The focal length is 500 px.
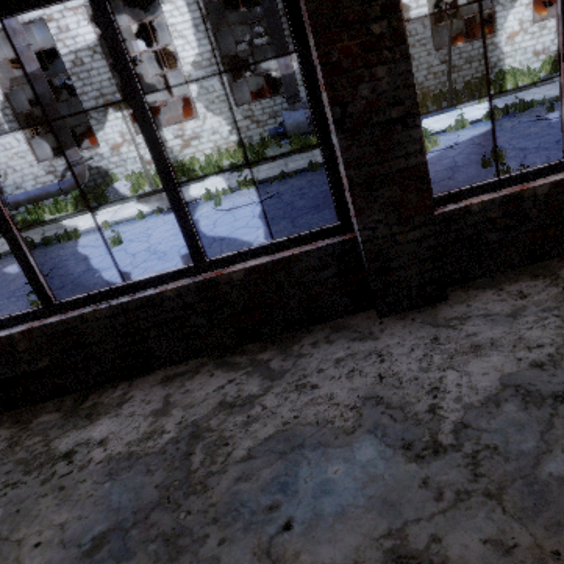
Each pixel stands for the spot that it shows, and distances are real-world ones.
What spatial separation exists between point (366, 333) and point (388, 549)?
1.90 meters

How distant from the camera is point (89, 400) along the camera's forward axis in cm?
435

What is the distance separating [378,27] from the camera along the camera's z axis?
3.24 metres

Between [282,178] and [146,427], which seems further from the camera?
[282,178]

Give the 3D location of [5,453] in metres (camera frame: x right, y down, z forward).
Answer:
(-2.08, 1.31, 4.01)

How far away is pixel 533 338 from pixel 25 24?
2359 cm

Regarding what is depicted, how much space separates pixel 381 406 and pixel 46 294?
9.42 feet

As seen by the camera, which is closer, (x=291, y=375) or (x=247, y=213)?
(x=291, y=375)

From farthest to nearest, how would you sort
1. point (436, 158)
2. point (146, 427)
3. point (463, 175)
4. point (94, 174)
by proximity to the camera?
point (94, 174)
point (436, 158)
point (463, 175)
point (146, 427)

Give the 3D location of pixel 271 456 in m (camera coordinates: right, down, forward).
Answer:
(-0.05, 1.07, 3.08)

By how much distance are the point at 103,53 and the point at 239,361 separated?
21.0 meters

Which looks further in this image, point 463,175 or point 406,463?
point 463,175

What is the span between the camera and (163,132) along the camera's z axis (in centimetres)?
2242

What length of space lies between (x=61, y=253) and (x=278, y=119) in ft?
38.6

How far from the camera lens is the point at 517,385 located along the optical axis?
296 centimetres

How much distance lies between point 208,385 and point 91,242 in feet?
38.8

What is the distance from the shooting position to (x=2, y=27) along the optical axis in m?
20.7

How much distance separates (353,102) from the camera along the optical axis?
135 inches

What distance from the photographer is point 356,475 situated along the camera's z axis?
274cm

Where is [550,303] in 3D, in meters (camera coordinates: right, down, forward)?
(2.04, 0.17, 3.60)

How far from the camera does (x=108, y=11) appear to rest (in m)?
3.47

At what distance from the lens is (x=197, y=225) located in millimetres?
13178

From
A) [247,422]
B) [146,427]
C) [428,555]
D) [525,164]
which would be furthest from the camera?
[525,164]
